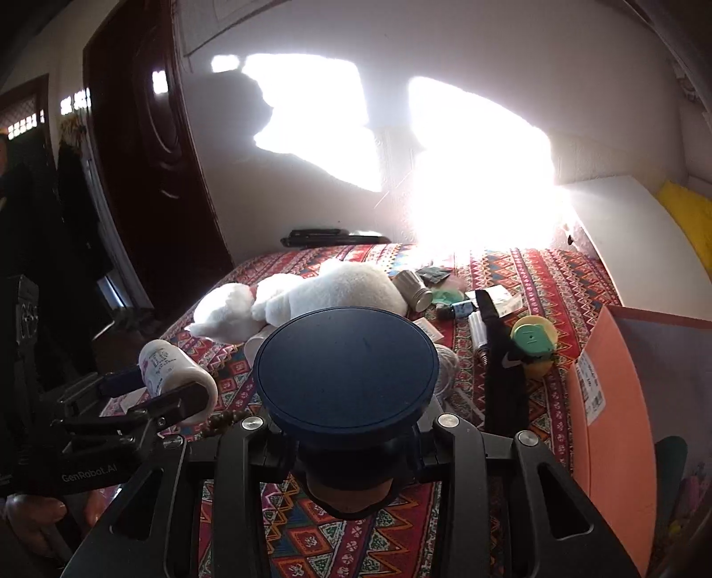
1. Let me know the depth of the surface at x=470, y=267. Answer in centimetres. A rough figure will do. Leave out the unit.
54
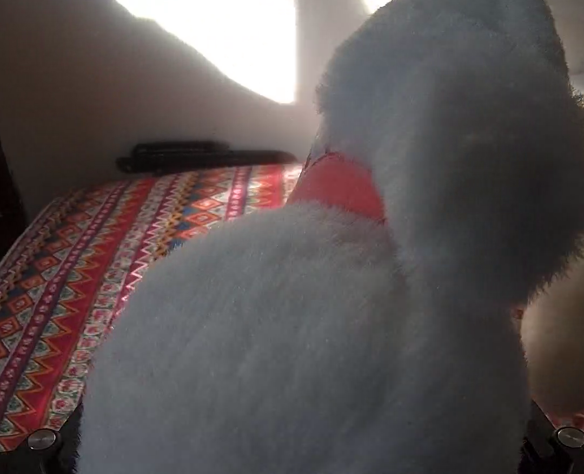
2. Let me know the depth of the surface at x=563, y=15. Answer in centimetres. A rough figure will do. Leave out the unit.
51
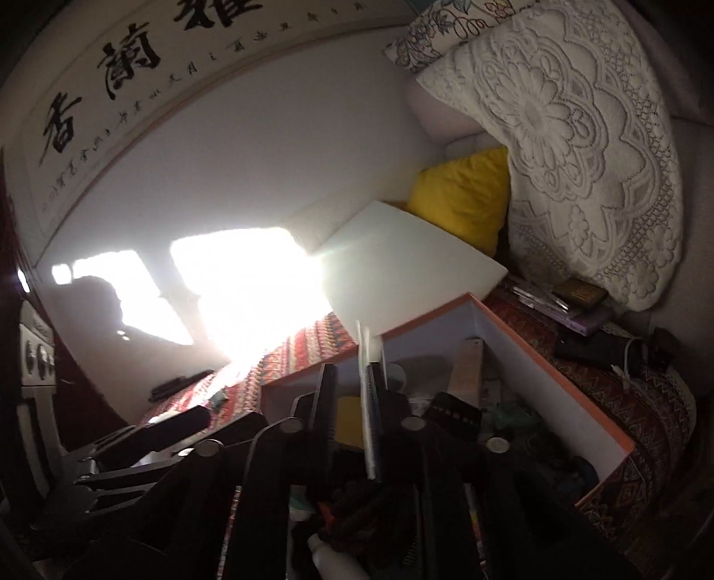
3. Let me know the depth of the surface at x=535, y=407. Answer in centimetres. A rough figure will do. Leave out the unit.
25
